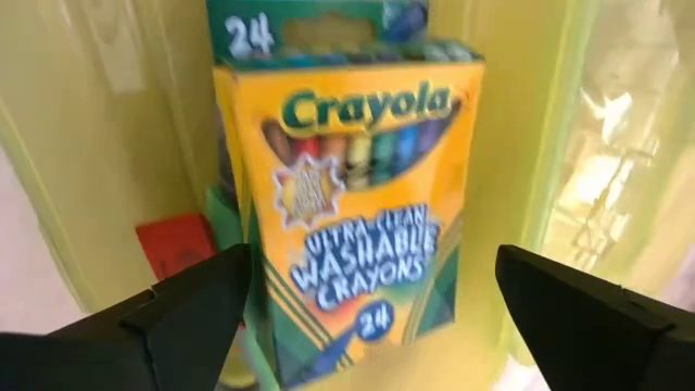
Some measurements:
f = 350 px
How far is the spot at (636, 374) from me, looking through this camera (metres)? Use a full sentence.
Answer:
The distance between the camera and the spot at (636, 374) comes out to 0.062 meters.
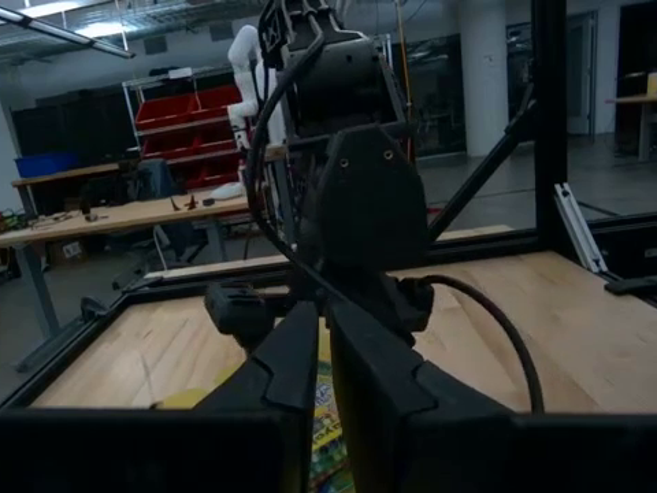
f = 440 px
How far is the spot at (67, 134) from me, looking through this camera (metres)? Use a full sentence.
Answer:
The distance between the camera and the spot at (67, 134) comes out to 4.881 meters.
